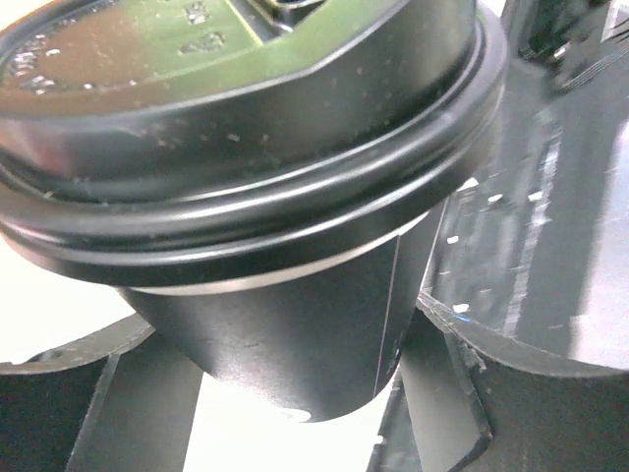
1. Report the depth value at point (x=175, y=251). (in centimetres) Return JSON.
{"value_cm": 4.4}
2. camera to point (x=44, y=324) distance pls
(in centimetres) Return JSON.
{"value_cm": 25.4}
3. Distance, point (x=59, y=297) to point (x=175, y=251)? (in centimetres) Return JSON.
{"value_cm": 26.4}
